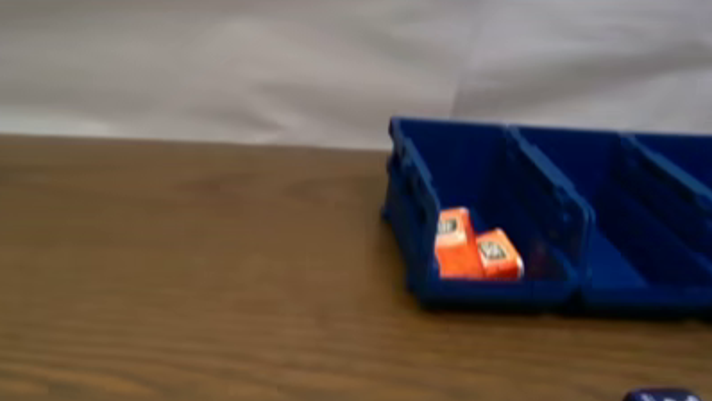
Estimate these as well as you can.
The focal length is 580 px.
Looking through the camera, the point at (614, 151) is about 52 cm away.
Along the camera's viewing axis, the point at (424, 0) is 56 cm out.
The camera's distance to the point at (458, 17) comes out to 57 cm.
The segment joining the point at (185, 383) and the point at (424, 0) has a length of 41 cm.
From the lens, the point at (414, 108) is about 61 cm away.
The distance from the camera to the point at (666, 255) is 46 cm.
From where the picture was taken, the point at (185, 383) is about 31 cm away.
